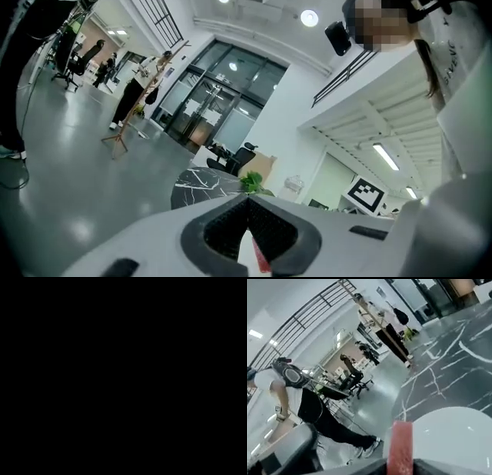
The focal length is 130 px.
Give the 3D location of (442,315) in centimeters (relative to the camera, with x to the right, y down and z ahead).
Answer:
(221.0, -203.8, 356.4)

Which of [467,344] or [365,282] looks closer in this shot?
[467,344]

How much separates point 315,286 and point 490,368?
6.115 meters

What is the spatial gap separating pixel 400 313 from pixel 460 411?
4.382m

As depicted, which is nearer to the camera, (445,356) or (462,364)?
(462,364)

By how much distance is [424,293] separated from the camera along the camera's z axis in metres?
3.451

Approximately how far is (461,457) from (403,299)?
17.166ft

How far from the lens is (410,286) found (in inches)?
144.09

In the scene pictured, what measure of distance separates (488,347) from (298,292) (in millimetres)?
6139

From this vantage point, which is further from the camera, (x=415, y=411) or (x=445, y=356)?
(x=445, y=356)

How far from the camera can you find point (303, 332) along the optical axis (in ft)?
14.191

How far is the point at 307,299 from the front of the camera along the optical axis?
179.56 inches

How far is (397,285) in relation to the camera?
406.3 centimetres

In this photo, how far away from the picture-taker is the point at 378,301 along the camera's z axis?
4.773 meters

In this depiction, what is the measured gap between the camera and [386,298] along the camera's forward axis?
14.540ft

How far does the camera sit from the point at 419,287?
340.3 centimetres

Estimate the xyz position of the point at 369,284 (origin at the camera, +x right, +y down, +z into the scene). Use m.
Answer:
(-0.126, -3.424, 4.444)

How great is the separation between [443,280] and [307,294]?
4599 mm

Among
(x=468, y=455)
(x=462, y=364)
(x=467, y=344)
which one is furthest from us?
(x=467, y=344)

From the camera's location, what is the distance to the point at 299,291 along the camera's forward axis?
14.755ft

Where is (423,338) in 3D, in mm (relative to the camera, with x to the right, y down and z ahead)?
(1433, -1082, 3304)

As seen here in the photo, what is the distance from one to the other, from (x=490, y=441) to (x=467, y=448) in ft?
0.083

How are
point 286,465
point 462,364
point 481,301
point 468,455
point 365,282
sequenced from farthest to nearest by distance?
point 365,282 > point 481,301 > point 462,364 > point 286,465 > point 468,455
